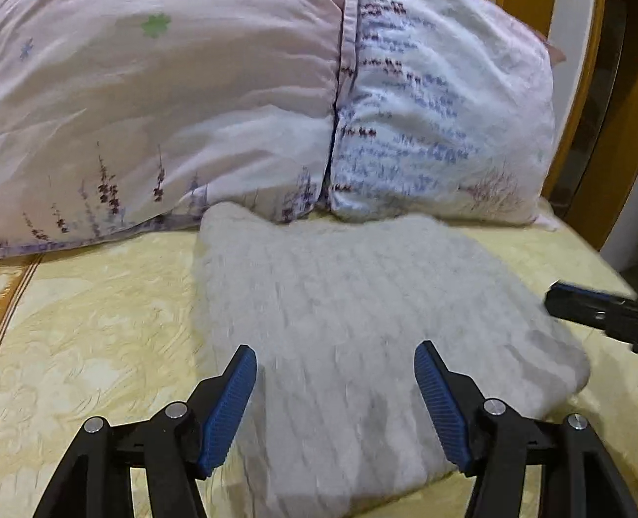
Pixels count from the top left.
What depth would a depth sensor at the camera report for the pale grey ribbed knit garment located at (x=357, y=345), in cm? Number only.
14.5

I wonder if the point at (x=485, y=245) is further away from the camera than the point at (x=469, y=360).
Yes.

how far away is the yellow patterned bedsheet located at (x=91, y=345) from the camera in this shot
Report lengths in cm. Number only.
16.4

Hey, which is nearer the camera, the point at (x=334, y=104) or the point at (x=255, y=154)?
point at (x=255, y=154)

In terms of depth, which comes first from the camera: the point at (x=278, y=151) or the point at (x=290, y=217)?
point at (x=278, y=151)

